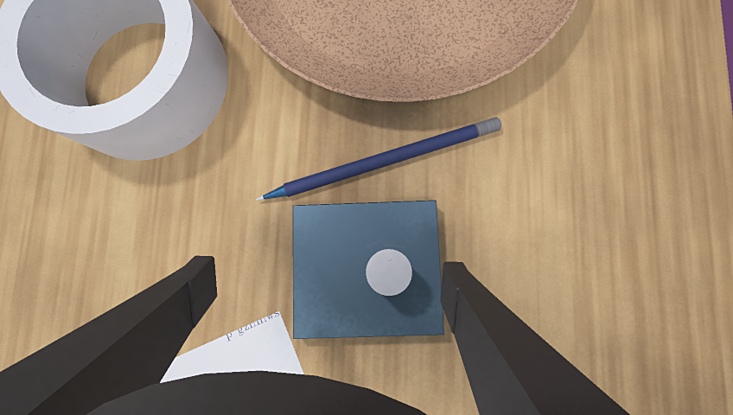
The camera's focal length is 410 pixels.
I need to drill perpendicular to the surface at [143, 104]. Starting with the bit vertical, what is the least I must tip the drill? 0 degrees
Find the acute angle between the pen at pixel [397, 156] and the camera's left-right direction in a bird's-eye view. 17 degrees
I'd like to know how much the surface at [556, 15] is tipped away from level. 45 degrees
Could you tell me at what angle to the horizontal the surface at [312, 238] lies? 0 degrees
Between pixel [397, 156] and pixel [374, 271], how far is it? 0.075 meters
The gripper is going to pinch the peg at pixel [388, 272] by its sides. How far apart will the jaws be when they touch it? 0.021 meters
